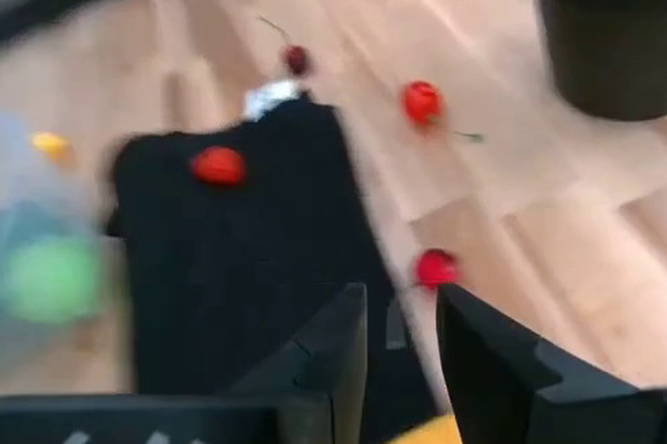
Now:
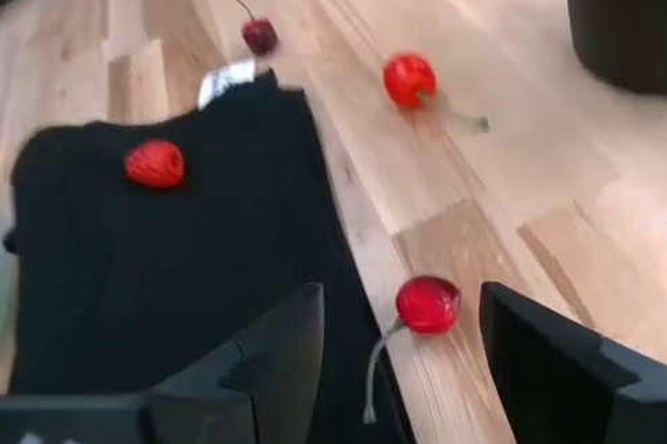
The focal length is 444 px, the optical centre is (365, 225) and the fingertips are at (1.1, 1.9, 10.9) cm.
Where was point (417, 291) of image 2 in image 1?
[428, 259]
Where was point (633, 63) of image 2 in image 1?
[594, 93]
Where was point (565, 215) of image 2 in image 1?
[537, 207]
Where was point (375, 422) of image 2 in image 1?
[395, 350]
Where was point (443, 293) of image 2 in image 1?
[447, 260]
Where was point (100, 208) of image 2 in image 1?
[181, 200]
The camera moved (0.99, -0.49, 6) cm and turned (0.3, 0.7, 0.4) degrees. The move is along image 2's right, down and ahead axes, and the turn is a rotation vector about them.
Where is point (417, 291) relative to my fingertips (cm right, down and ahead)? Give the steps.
Match in image 1: (428, 259)
Lens distortion: small
Corrected for the turn = (428, 259) rotated by (-0.3, -0.7, -0.4) degrees = (423, 261)
Parallax in y = 261 − 291 = -30 px
Pixels from centre = 261 − 225 = 36 px
Depth = (focal length × move down − pixels from centre × move ahead) ÷ parallax = (444 × (-0.49) − 36 × 6) ÷ (-30) = (-217.56 − 216) ÷ (-30) = -433.56 ÷ (-30) = 14.5 cm
Right of the camera = (x − centre x) × depth ÷ focal length = (417 − 365) × 14.5 ÷ 444 = 1.7 cm
Down from the camera = (y − centre y) × depth ÷ focal length = (291 − 225) × 14.5 ÷ 444 = 2.2 cm
From the fingertips = (right, down, depth) − fingertips = (1.7, 2.2, 14.5) − (1.1, 1.9, 10.9) = (0.6, 0.3, 3.6) cm
Is that point where the fingertips would close? no
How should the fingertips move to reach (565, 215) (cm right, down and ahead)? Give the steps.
Match in image 1: (537, 207)
Lens distortion: small
Corrected for the turn = (537, 207) rotated by (-0.3, -0.7, -0.4) degrees = (531, 208)
Parallax in x = 531 − 565 = -34 px
Pixels from centre = 531 − 365 = 166 px
Depth = (focal length × move right − pixels from centre × move ahead) ÷ parallax = (444 × 0.99 − 166 × 6) ÷ (-34) = (439.56 − 996) ÷ (-34) = -556.44 ÷ (-34) = 16.4 cm
Right of the camera = (x − centre x) × depth ÷ focal length = (565 − 365) × 16.4 ÷ 444 = 7.4 cm
Down from the camera = (y − centre y) × depth ÷ focal length = (215 − 225) × 16.4 ÷ 444 = -0.4 cm
From the fingertips = (right, down, depth) − fingertips = (7.4, -0.4, 16.4) − (1.1, 1.9, 10.9) = (6.3, -2.3, 5.5) cm
Is that point where the fingertips would close? no
